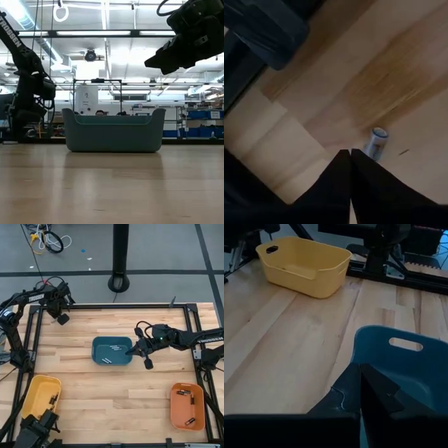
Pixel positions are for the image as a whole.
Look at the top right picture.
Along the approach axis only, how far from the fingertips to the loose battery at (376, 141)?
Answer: 0.4in.
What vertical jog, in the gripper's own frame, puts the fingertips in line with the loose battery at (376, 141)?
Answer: 0.2in up.
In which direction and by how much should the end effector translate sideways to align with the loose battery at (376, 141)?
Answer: 0.6in right.
